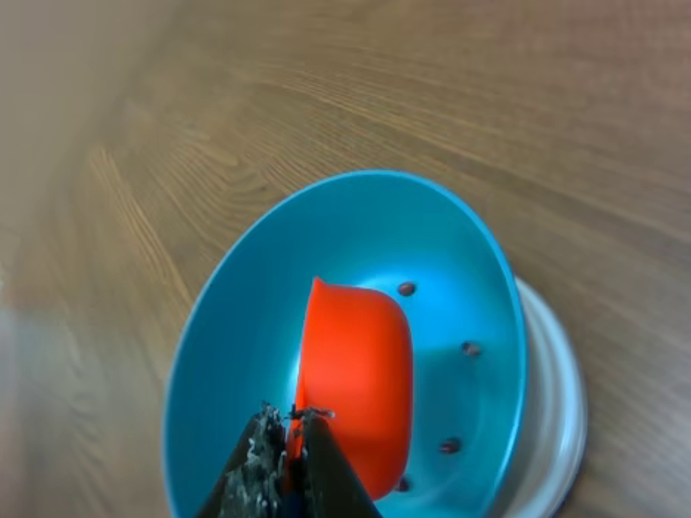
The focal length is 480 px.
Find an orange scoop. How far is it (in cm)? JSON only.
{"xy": [355, 370], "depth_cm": 11.9}
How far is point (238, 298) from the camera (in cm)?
25.2
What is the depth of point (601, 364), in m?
0.21
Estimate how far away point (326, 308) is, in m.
0.13
